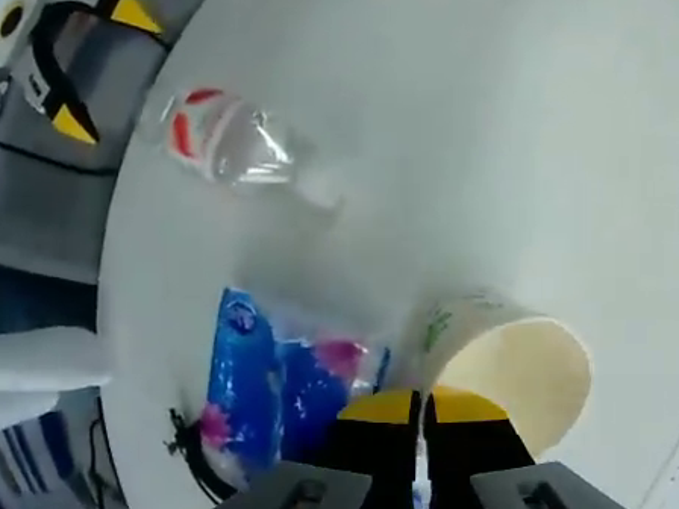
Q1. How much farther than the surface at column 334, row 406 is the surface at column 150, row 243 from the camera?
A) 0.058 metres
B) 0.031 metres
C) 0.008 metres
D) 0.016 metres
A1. A

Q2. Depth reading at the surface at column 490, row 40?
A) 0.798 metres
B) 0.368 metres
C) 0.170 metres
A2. C

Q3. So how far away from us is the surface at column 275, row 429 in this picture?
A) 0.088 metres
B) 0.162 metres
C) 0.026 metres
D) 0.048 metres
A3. B

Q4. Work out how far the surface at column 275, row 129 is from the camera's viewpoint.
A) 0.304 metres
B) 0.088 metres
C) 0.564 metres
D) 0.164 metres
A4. D

